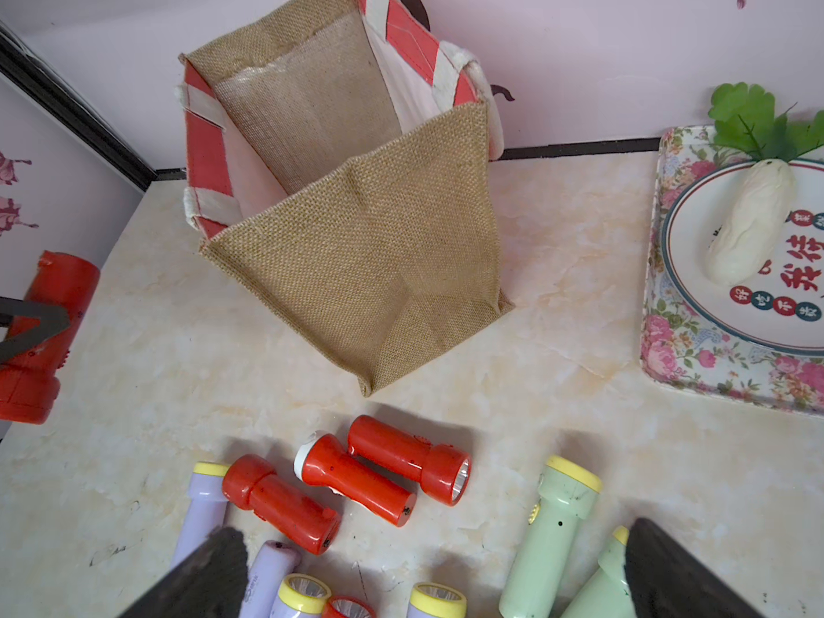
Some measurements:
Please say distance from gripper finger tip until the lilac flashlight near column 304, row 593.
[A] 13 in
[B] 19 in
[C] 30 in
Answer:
[A]
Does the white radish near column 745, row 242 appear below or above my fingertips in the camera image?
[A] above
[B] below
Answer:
[A]
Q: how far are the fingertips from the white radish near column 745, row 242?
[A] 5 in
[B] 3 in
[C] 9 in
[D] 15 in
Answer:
[D]
